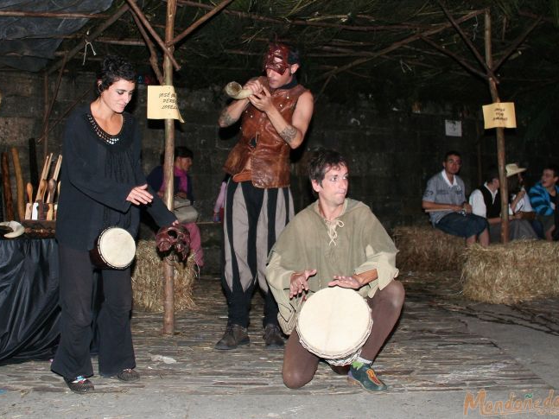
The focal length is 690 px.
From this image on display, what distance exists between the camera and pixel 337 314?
3.51 m

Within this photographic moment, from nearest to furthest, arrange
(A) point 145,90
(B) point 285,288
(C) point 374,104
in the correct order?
(B) point 285,288, (A) point 145,90, (C) point 374,104

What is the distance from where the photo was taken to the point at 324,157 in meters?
3.83

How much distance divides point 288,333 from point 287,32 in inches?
156

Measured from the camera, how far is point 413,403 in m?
3.55

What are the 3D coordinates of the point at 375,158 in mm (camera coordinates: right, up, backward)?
(1466, 780, -10640)

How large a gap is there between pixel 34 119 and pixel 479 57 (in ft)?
17.1

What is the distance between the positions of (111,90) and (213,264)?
600 cm

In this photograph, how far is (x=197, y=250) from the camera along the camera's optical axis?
7.78 metres

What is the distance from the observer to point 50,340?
452cm

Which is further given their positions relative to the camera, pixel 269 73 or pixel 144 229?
pixel 144 229

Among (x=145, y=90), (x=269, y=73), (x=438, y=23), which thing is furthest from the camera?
(x=145, y=90)

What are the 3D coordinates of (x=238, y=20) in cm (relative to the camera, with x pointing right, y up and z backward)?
(-37, 171, -625)

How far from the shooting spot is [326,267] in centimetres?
388

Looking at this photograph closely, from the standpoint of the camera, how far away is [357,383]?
386 cm

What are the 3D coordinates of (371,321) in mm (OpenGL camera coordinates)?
(462, -567, -3512)

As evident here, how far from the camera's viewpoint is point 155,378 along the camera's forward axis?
13.2 feet

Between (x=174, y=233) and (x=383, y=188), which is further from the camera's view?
(x=383, y=188)

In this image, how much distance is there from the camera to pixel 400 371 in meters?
4.17

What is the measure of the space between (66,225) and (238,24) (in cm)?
324

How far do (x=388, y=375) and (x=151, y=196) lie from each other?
1.72m

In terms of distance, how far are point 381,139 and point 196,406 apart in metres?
7.68

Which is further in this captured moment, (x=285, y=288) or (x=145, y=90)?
(x=145, y=90)
